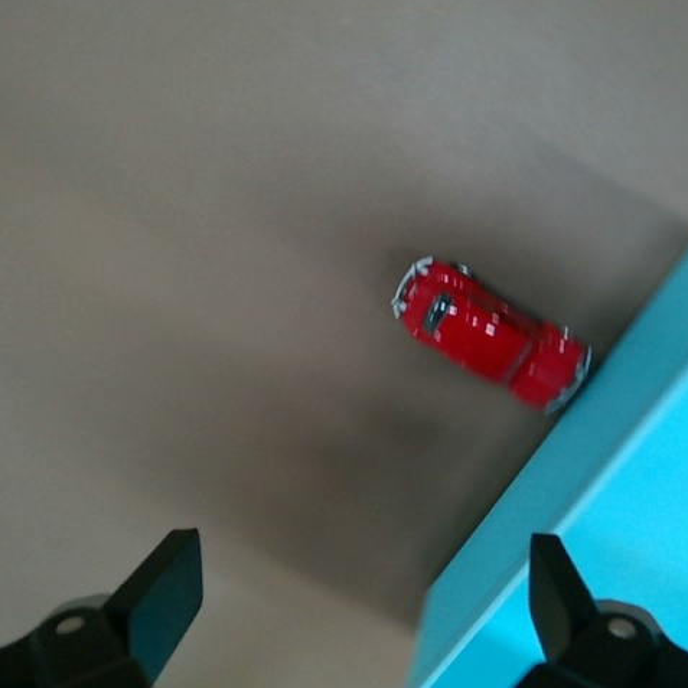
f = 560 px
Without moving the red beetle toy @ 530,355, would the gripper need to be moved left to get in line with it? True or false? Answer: False
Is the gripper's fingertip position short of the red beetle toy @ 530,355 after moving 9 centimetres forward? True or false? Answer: True
